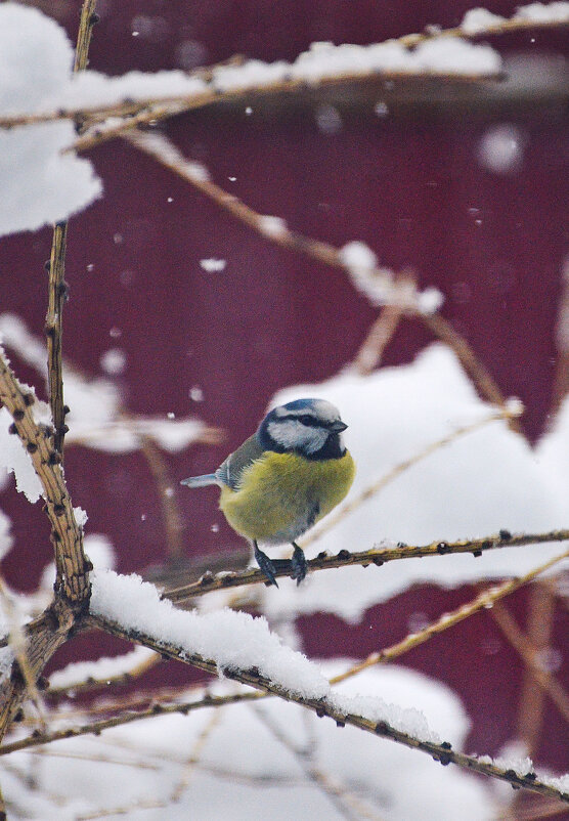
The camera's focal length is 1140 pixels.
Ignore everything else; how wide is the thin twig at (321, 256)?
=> Approx. 0.7 cm
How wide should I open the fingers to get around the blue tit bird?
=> Approx. 5.2 cm
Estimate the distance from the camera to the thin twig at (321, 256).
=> Approx. 50.3 cm
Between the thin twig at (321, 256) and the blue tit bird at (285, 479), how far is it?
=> Approx. 10.2 cm
